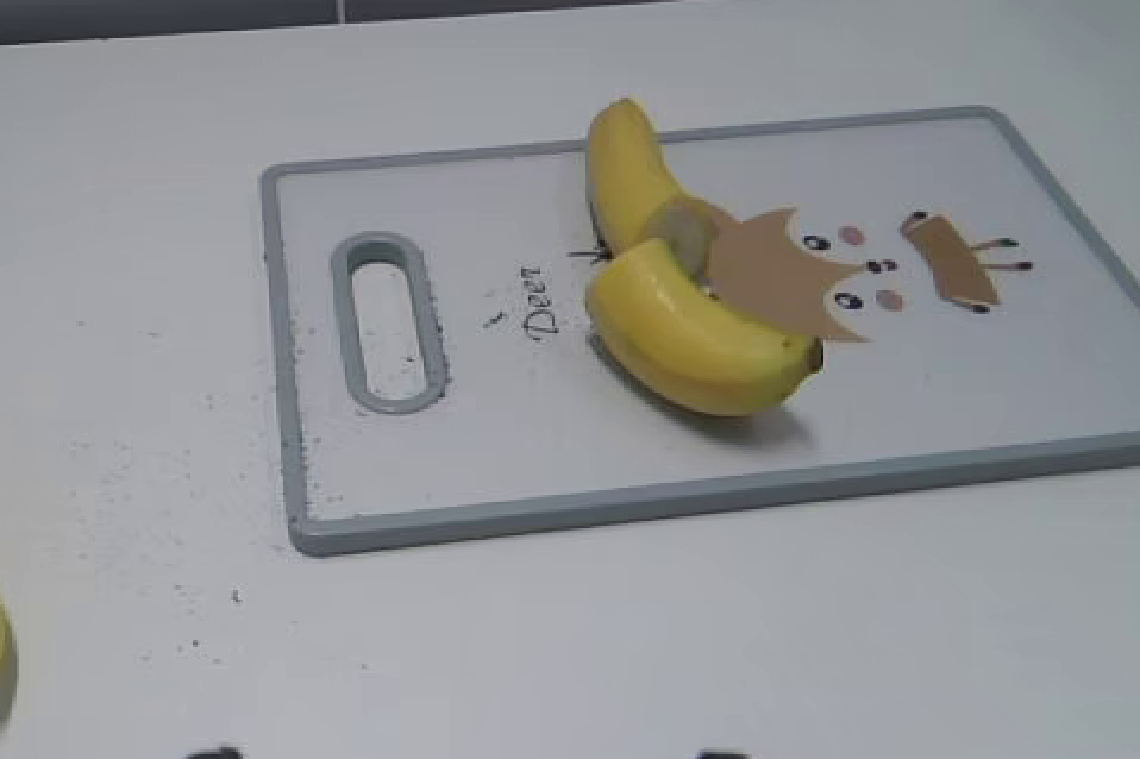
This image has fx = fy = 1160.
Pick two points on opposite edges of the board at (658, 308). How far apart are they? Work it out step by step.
True size ~ 35.0 cm
Edge pixels: (274, 351), (1116, 257)
Size in pixels = sqrt((1116 - 274)**2 + (351 - 257)**2) = 847 px
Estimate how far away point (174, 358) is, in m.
0.475
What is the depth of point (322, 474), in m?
0.428
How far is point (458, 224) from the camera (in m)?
0.517
